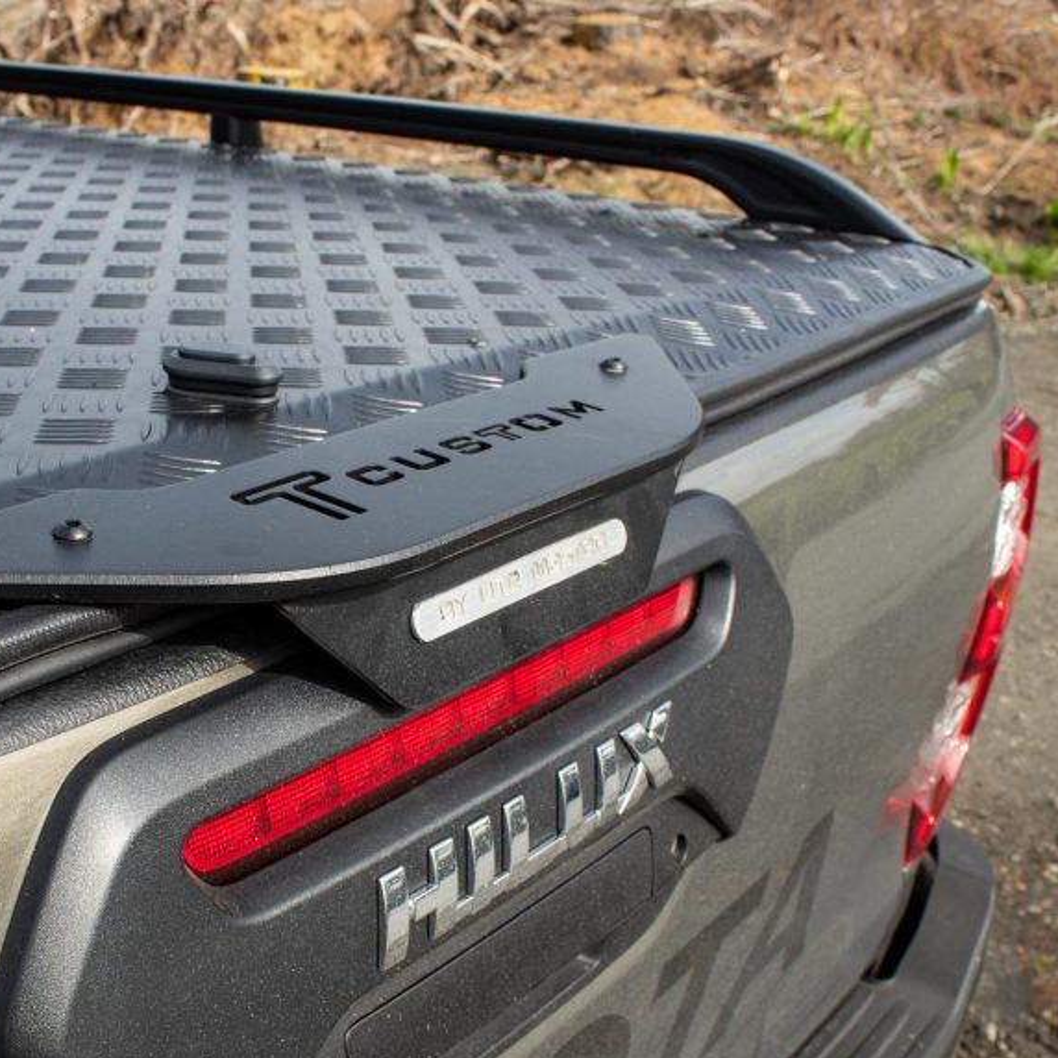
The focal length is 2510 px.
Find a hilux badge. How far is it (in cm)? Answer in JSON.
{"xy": [516, 844], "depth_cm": 103.0}
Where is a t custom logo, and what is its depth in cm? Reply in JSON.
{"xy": [405, 465], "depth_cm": 101.1}
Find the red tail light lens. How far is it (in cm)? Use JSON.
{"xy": [431, 738], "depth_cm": 100.6}
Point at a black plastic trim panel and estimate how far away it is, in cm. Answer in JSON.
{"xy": [307, 923], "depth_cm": 94.8}
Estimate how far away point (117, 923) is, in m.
0.890
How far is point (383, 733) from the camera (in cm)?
97.6
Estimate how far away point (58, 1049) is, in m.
0.877
